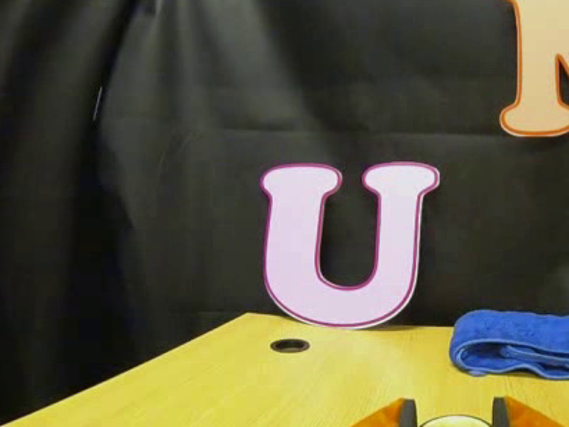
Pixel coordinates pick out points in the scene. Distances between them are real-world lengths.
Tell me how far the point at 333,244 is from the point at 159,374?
14.43 inches

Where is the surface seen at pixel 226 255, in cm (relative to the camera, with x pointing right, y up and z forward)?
(-10.6, -8.1, 78.0)

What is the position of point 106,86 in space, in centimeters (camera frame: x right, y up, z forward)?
(-34.0, 24.0, 73.2)

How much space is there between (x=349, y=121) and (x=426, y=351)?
41.8 centimetres

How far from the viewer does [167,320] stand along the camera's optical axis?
0.775m

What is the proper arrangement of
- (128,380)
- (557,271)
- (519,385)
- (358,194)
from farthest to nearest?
(358,194) > (557,271) > (128,380) > (519,385)

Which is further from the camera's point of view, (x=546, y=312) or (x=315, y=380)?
(x=546, y=312)

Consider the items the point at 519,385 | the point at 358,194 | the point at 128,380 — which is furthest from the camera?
the point at 358,194

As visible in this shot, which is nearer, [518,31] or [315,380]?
[315,380]

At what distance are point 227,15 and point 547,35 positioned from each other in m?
0.586

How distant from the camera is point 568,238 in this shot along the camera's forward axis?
0.544 m

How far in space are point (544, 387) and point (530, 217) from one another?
0.300 metres

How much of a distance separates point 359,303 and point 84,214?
0.489 metres

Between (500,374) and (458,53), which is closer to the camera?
(500,374)

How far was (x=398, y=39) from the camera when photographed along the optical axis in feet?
2.176

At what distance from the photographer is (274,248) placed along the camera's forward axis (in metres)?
0.733

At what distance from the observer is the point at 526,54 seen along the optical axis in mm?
549

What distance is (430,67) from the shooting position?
637 mm

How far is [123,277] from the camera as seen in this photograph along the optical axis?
764 mm

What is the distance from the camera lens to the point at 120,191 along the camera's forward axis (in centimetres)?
74.1

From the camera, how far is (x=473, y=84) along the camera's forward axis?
0.604 metres

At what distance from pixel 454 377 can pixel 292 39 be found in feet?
2.180

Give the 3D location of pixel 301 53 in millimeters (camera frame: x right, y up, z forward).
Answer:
(12, 314, 743)
